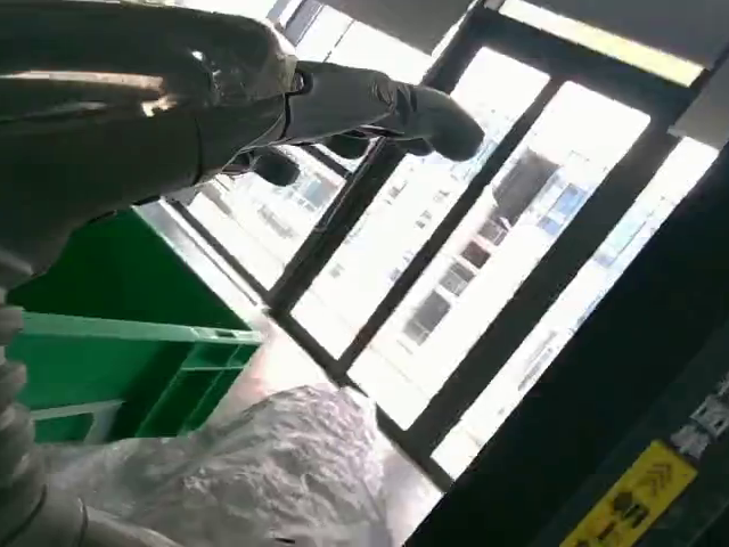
Please identify which of the spot at pixel (134, 421) and the spot at pixel (639, 474) is nearest the camera. -> The spot at pixel (639, 474).
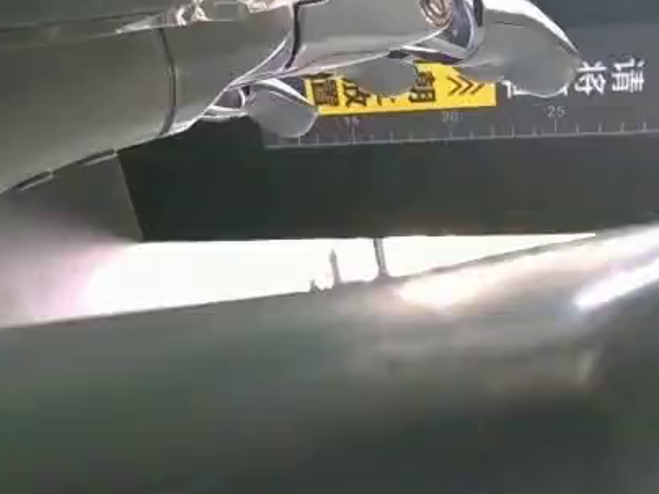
Please identify which of the spot at pixel (348, 185) and the spot at pixel (586, 111) is nearest the camera. -> The spot at pixel (586, 111).
